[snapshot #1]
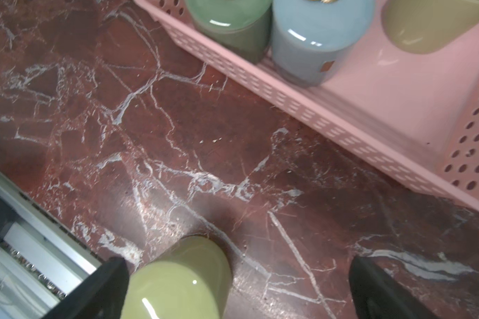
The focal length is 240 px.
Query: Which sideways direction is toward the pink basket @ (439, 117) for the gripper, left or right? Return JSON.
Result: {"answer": "right"}
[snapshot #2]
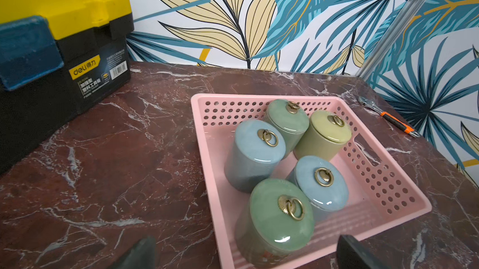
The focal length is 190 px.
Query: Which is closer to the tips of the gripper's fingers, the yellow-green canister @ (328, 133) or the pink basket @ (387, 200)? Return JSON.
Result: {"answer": "yellow-green canister"}
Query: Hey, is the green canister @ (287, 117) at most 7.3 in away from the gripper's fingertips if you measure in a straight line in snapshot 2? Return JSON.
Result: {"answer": false}
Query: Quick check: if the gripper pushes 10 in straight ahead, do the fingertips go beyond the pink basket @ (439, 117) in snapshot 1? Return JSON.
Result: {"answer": true}
